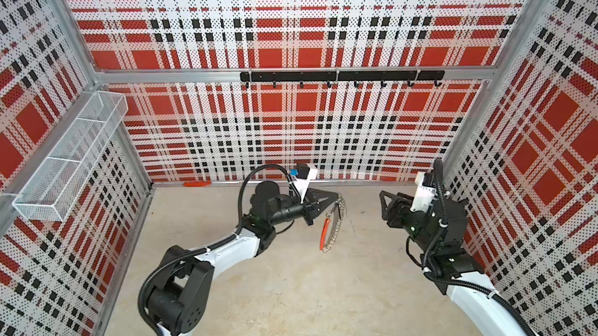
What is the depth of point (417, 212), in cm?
68.8
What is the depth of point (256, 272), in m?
0.985
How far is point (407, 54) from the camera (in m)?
0.894
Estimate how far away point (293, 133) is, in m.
1.127
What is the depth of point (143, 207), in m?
1.238
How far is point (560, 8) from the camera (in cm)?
73.5
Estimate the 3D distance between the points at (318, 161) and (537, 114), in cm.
68.2
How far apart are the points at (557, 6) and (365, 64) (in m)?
0.456
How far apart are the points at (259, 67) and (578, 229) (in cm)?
90.5
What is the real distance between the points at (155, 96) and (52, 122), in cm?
31.2
